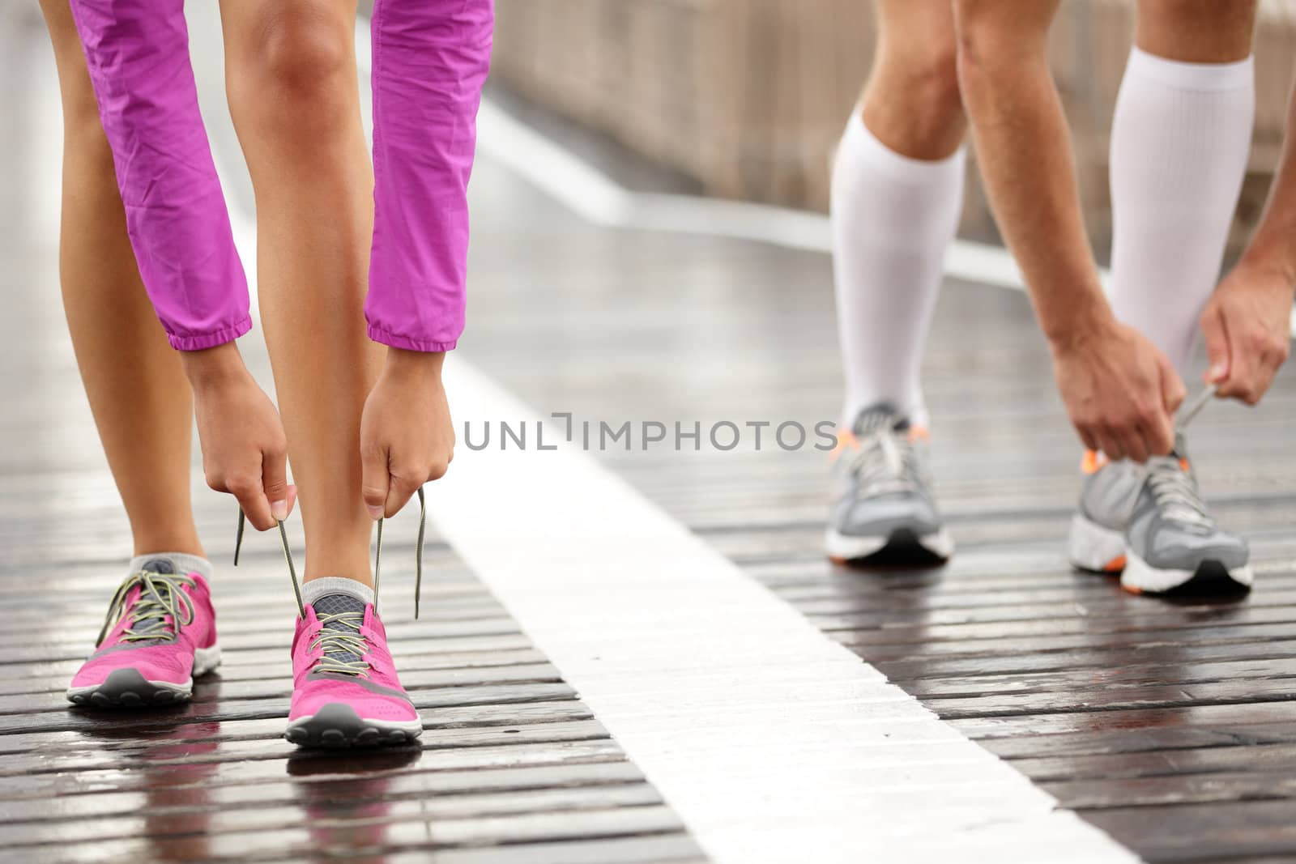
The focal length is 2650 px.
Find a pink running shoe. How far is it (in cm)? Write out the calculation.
Position in the image: (347, 660)
Edge pixels: (354, 745), (380, 520)
Apparent span = √((380 - 354)² + (745 - 520)²) = 226 px
Real span ≈ 15.9 cm
Depth = focal length × real span / apparent span = 2650 × 15.9 / 226 = 186.4 cm
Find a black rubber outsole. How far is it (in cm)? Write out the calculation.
Position in the image: (345, 732)
Edge pixels: (285, 729), (418, 738)
Apparent span = √((418 - 285)² + (738 - 729)²) = 133 px
Real span ≈ 9.1 cm
Depth = focal length × real span / apparent span = 2650 × 9.1 / 133 = 181.3 cm
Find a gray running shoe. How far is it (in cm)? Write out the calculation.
Position in the image: (883, 491)
Edge pixels: (872, 406), (891, 550)
Apparent span = √((891 - 872)² + (550 - 406)²) = 145 px
Real span ≈ 13.1 cm
Depth = focal length × real span / apparent span = 2650 × 13.1 / 145 = 239.4 cm
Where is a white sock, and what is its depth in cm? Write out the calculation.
Position in the image: (1176, 190)
Edge pixels: (1157, 346), (1191, 64)
Apparent span = √((1191 - 1157)² + (346 - 64)²) = 284 px
Real span ≈ 24.6 cm
Depth = focal length × real span / apparent span = 2650 × 24.6 / 284 = 229.5 cm
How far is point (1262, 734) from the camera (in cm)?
179.7
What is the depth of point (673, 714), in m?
1.902
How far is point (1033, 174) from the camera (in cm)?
213.5
